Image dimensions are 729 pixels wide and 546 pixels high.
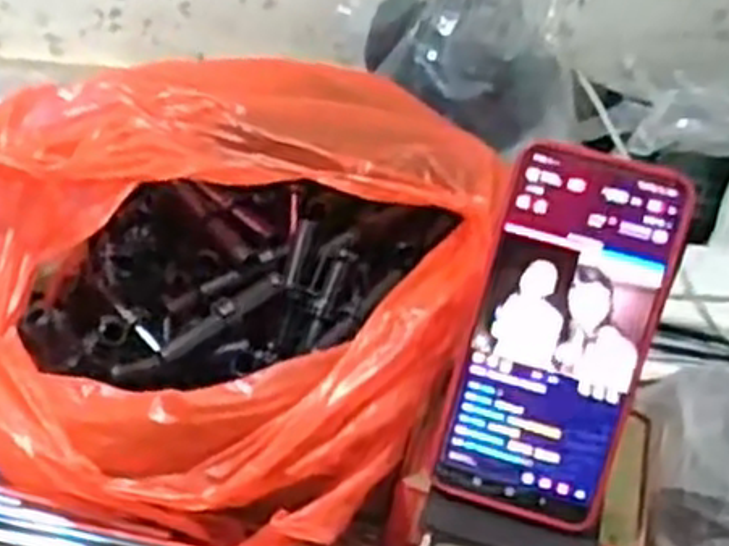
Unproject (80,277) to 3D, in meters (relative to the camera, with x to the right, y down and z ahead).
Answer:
(-0.161, 0.002, 0.583)

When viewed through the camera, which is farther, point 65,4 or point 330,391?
point 65,4

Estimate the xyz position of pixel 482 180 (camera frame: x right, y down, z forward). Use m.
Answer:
(0.062, -0.049, 0.550)

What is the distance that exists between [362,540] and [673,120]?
37.2cm

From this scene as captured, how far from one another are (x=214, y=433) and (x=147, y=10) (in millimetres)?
406

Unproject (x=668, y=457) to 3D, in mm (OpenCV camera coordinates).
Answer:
(161, 98, 553)

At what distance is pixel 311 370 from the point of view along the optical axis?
0.48 metres

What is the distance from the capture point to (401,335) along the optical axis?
1.561 ft

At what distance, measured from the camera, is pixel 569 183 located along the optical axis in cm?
45.3

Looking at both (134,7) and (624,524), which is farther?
(134,7)

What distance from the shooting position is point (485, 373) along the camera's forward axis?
467mm

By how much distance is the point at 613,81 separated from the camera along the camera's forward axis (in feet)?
2.62

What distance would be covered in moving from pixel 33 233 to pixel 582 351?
0.922 feet

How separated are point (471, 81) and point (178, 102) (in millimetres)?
209

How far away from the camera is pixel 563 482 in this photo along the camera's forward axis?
465mm

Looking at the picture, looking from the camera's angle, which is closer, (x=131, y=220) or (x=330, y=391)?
(x=330, y=391)

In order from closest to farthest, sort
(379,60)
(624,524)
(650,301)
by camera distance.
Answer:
(650,301), (624,524), (379,60)

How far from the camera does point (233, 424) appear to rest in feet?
1.53

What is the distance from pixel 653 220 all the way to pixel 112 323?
26.7 cm

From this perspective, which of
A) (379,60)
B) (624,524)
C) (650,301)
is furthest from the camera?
(379,60)

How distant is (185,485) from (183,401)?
1.55 inches

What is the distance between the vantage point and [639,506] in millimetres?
505

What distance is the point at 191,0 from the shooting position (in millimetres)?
759
